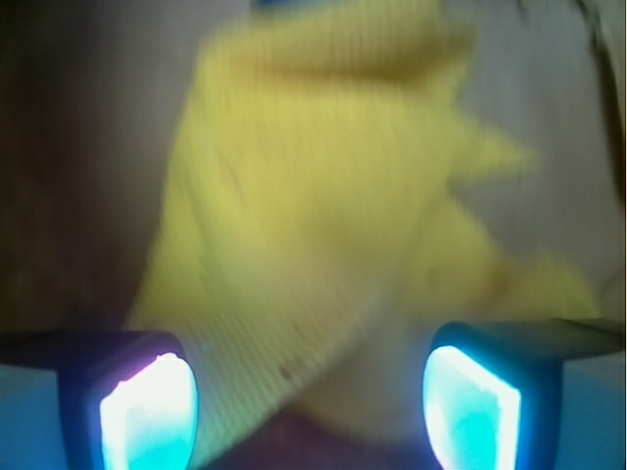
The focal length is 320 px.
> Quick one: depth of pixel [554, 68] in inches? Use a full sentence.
As far as I can tell, pixel [554, 68] is 4.1 in from the camera.
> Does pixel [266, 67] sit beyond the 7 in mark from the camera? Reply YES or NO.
NO
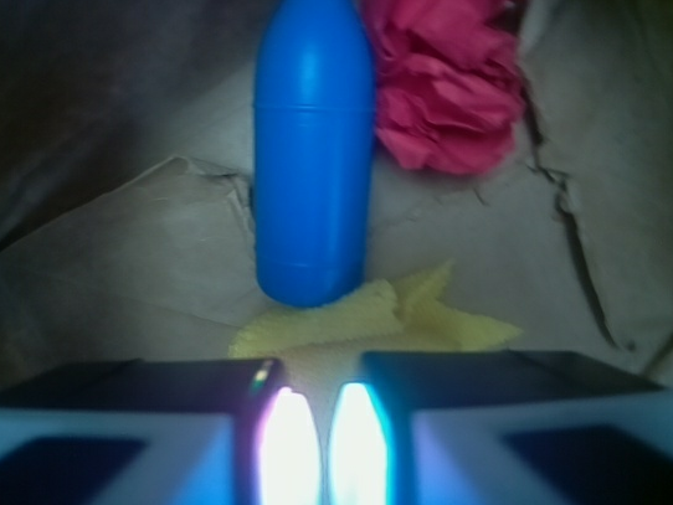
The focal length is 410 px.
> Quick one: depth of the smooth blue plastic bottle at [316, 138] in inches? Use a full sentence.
As far as I can tell, the smooth blue plastic bottle at [316, 138] is 4.5 in from the camera.
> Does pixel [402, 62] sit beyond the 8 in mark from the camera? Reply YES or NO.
NO
